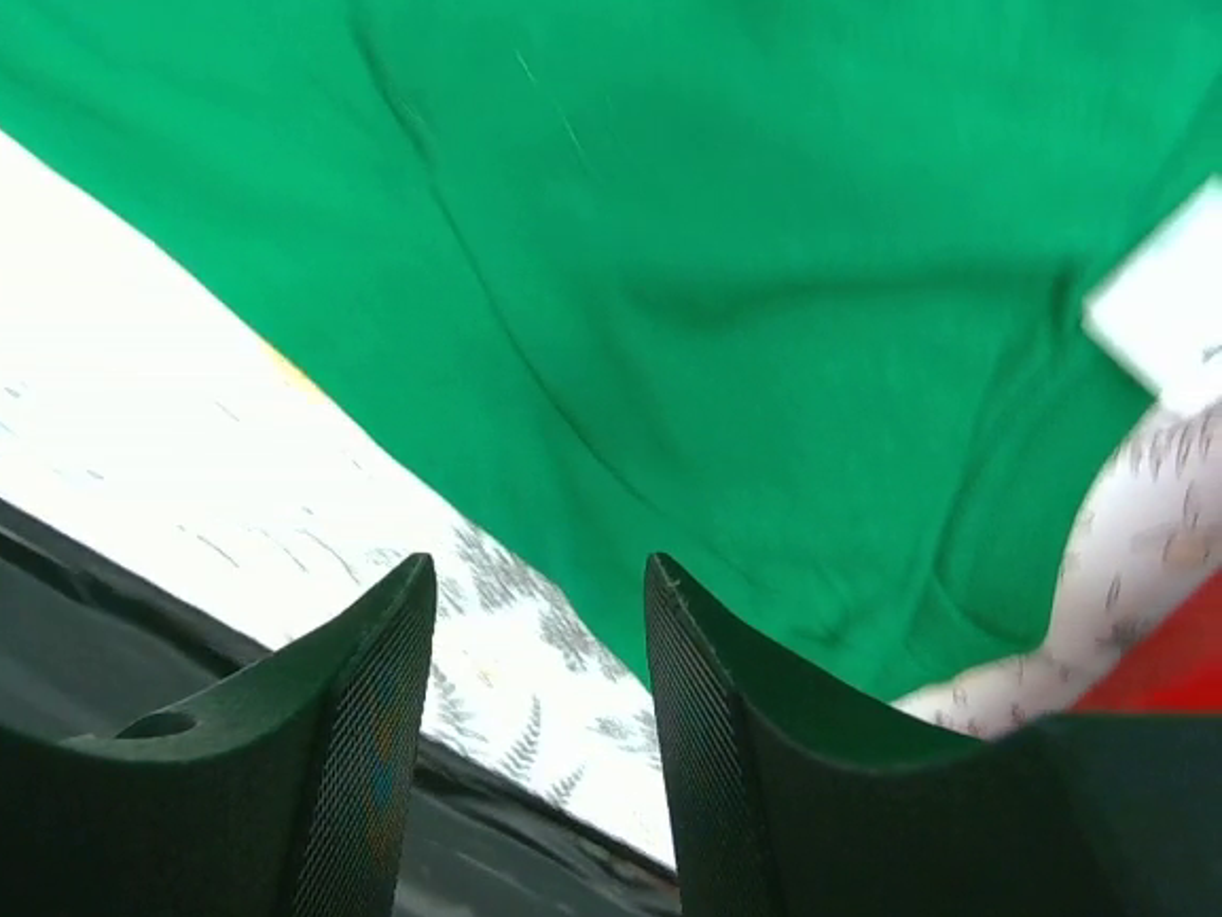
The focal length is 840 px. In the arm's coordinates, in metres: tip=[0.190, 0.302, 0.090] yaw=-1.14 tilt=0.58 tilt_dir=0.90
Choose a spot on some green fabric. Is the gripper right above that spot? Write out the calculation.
Green fabric: pixel (693, 253)
Where the gripper would land: (626, 434)
Error right in the picture ~ 0.015 m
Error up in the picture ~ 0.047 m
Picture right, in the arm's axes = (cos(yaw), sin(yaw)) = (cos(-1.14), sin(-1.14)) = (0.418, -0.909)
Picture up, in the arm's axes = (-sin(yaw), cos(yaw)) = (0.909, 0.418)
Move = error right * picture right + error up * picture up = 0.015 * (0.418, -0.909) + 0.047 * (0.909, 0.418) = (0.049, 0.006) m
Goal = tip + move = (0.190, 0.302) + (0.049, 0.006) = (0.239, 0.308) m
Distance to move = sqrt(0.049**2 + 0.006**2) = 0.049 m
Lined up (within 0.02 m)? 0.049 >= 0.02, so no
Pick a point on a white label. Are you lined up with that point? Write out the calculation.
White label: pixel (1153, 316)
Where the gripper would land: (626, 434)
Error right in the picture ~ 0.114 m
Error up in the picture ~ 0.037 m
Picture right, in the arm's axes = (cos(yaw), sin(yaw)) = (cos(-1.14), sin(-1.14)) = (0.418, -0.909)
Picture up, in the arm's axes = (-sin(yaw), cos(yaw)) = (0.909, 0.418)
Move = error right * picture right + error up * picture up = 0.114 * (0.418, -0.909) + 0.037 * (0.909, 0.418) = (0.081, -0.088) m
Goal = tip + move = (0.190, 0.302) + (0.081, -0.088) = (0.271, 0.214) m
Distance to move = sqrt(0.081**2 + (-0.088)**2) = 0.120 m
Lined up (within 0.02 m)? 0.120 >= 0.02, so no
